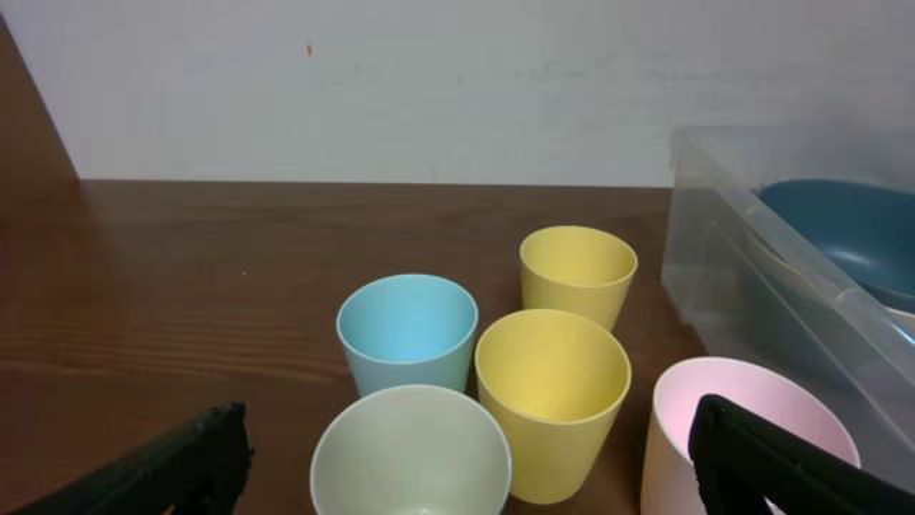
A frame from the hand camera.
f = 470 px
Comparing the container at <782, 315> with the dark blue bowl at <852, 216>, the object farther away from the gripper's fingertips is the dark blue bowl.
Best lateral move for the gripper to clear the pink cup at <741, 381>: left.
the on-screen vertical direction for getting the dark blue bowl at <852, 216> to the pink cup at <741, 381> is down
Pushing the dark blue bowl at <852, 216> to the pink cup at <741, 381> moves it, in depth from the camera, closer
